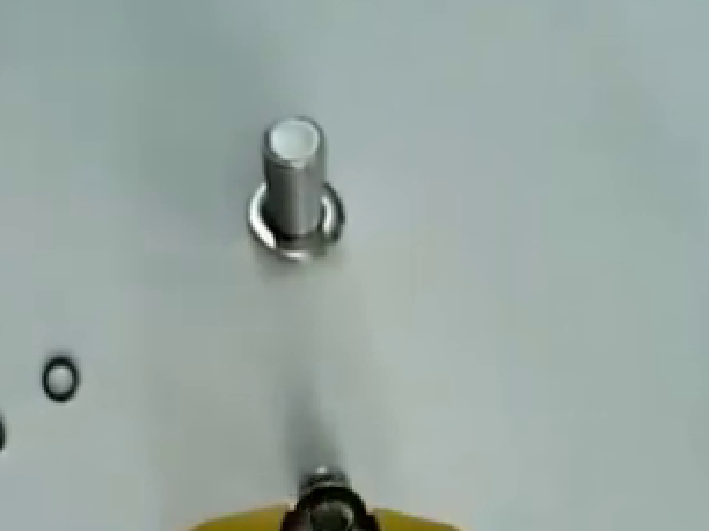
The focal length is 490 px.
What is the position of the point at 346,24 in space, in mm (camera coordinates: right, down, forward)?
(-2, -130, 244)

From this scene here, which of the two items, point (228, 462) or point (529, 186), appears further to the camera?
point (529, 186)

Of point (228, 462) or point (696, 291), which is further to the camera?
point (696, 291)

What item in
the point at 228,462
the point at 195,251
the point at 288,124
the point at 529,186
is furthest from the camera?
the point at 529,186

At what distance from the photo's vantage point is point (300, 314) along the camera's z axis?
18.9cm

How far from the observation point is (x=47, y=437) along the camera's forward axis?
0.529 feet

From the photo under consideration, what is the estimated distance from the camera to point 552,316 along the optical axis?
198 mm

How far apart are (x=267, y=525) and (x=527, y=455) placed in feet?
0.42

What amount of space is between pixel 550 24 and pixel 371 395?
245mm

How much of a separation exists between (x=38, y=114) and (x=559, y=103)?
0.904 ft

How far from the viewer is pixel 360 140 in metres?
0.22

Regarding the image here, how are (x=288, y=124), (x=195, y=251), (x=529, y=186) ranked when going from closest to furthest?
(x=288, y=124) < (x=195, y=251) < (x=529, y=186)

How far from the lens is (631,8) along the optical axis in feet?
0.94

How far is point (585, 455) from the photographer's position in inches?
7.05

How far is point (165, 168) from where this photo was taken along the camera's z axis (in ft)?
0.67

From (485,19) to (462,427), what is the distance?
22.3 cm

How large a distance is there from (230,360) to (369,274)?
0.210ft

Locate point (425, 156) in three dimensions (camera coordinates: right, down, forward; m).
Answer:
(0.032, -0.049, 0.218)

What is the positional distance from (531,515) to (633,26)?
0.32 meters

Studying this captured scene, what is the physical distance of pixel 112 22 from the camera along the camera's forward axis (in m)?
0.23

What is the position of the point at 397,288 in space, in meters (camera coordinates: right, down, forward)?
(0.017, 0.009, 0.196)

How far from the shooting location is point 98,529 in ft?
0.50

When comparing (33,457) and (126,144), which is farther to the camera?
(126,144)
